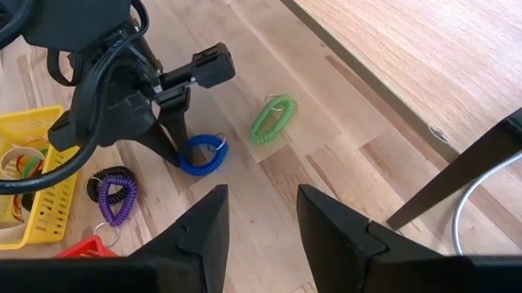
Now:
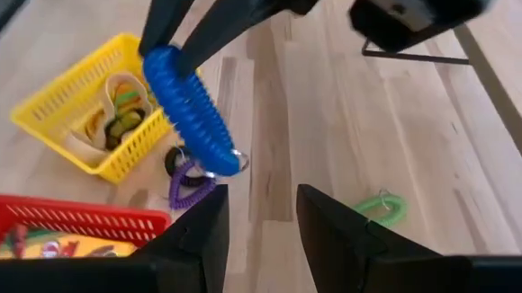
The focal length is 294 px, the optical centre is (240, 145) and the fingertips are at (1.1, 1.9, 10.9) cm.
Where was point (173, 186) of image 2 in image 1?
[103, 209]
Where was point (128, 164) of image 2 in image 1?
[59, 219]
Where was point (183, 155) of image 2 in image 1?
[100, 181]
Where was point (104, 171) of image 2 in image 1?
[32, 237]
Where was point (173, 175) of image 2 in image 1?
[99, 201]
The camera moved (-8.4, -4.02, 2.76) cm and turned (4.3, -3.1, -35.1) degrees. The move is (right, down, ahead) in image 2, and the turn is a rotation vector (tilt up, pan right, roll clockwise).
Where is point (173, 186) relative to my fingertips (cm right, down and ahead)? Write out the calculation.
In image 1: (103, 209)
Lens distortion: small
Corrected for the turn = (103, 209) rotated by (-4.3, 3.1, 35.1) degrees = (102, 144)
Disparity in x = 102 - 173 = -71 px
Pixels from centre = 102 - 240 = -138 px
Depth = (focal length * move right - pixels from centre * move ahead) / disparity = (294 * (-8.4) - (-138) * 2.76) / (-71) = (-2469.6 - (-380.88)) / (-71) = -2088.72 / (-71) = 29.4 cm
Right of the camera = (x - centre x) * depth / focal length = (173 - 240) * 29.4 / 294 = -6.7 cm
Down from the camera = (y - centre y) * depth / focal length = (186 - 145) * 29.4 / 294 = 4.1 cm
Offset = (right, down, depth) - fingertips = (-6.7, 4.1, 29.4) - (1.1, 1.9, 10.9) = (-7.8, 2.2, 18.5) cm
Would closing now pinch that exact spot? no
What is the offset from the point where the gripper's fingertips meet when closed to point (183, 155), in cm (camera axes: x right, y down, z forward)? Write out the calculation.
In image 1: (100, 181)
Lens distortion: small
Corrected for the turn = (100, 181) rotated by (-4.3, 3.1, 35.1) degrees = (116, 120)
Disparity in x = 116 - 183 = -67 px
Pixels from centre = 116 - 240 = -124 px
Depth = (focal length * move right - pixels from centre * move ahead) / disparity = (294 * (-8.4) - (-124) * 2.76) / (-67) = (-2469.6 - (-342.24)) / (-67) = -2127.36 / (-67) = 31.8 cm
Right of the camera = (x - centre x) * depth / focal length = (183 - 240) * 31.8 / 294 = -6.2 cm
Down from the camera = (y - centre y) * depth / focal length = (155 - 145) * 31.8 / 294 = 1.1 cm
Offset = (right, down, depth) - fingertips = (-6.2, 1.1, 31.8) - (1.1, 1.9, 10.9) = (-7.3, -0.8, 20.9) cm
Would closing now pinch that exact spot? no
